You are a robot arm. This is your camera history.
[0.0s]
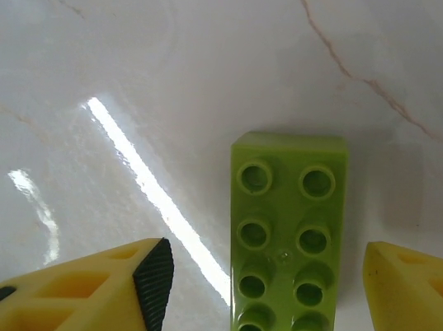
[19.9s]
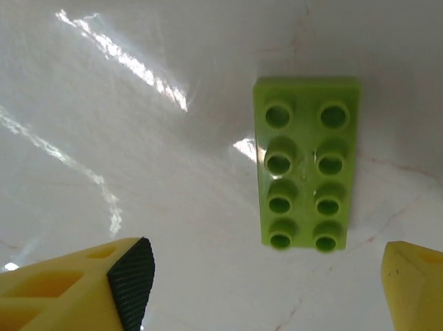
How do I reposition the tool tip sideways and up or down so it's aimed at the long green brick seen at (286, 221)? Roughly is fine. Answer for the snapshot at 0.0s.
right: 1 centimetre and up: 1 centimetre
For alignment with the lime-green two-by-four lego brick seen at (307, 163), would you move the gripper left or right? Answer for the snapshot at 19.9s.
right
